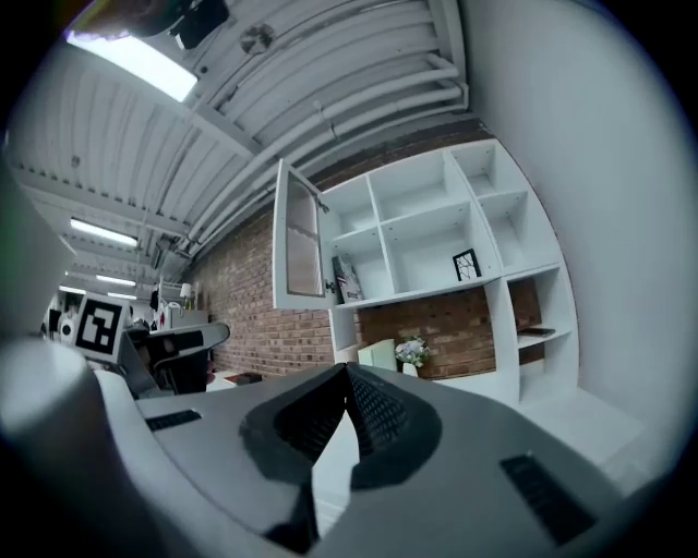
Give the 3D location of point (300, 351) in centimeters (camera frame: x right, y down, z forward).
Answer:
(-34.2, 50.5, 109.0)

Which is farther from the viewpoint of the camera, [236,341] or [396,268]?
[236,341]

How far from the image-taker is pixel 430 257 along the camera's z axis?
2.566 feet

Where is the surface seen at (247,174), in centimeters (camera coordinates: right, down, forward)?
(-90.1, -93.8, 117.5)

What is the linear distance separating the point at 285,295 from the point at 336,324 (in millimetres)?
306

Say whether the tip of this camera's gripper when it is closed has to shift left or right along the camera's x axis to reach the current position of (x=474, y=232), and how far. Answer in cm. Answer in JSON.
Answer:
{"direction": "right", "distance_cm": 54.0}

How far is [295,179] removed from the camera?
0.657 m

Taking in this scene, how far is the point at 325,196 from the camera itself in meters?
0.861

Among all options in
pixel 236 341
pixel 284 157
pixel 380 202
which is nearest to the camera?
pixel 380 202

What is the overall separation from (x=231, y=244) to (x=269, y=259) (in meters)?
0.922

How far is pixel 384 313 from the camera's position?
899 millimetres

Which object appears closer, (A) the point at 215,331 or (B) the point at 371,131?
(A) the point at 215,331

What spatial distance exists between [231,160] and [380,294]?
1995 mm

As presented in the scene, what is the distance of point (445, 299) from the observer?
77.2 cm

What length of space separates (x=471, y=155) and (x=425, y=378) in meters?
1.171

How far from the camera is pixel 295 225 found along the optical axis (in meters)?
0.601

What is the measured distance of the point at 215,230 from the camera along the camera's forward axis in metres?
1.764

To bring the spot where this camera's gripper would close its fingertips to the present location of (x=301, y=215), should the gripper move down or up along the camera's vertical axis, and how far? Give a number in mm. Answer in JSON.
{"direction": "up", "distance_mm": 329}

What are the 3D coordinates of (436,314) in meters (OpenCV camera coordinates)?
(0.454, 0.175, 0.780)

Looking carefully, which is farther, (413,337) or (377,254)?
(377,254)

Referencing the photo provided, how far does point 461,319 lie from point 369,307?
0.503 m

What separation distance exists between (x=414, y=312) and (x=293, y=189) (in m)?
0.836

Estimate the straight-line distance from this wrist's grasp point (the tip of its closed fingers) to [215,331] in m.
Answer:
0.168

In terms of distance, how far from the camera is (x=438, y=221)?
2.222ft

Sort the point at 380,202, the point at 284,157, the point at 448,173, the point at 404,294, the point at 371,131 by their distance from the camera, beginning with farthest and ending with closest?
the point at 284,157, the point at 371,131, the point at 380,202, the point at 448,173, the point at 404,294

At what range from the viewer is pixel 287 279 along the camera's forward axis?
1.690ft

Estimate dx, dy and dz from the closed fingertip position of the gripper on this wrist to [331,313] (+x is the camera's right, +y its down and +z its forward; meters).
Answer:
(-0.070, 0.091, 0.600)
